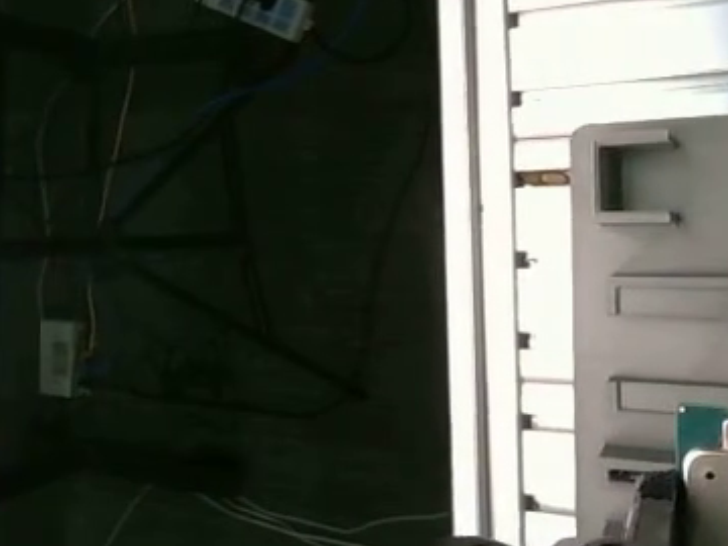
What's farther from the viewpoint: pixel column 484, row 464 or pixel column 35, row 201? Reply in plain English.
Pixel column 35, row 201 is the more distant one.
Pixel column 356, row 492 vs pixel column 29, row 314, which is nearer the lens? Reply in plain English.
Pixel column 356, row 492 is closer.
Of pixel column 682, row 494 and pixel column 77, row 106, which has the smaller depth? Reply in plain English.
Pixel column 682, row 494 is closest.
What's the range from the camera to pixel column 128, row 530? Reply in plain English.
The depth is 1.45 m.
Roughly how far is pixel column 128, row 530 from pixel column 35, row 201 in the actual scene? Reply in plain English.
About 0.63 m apart.
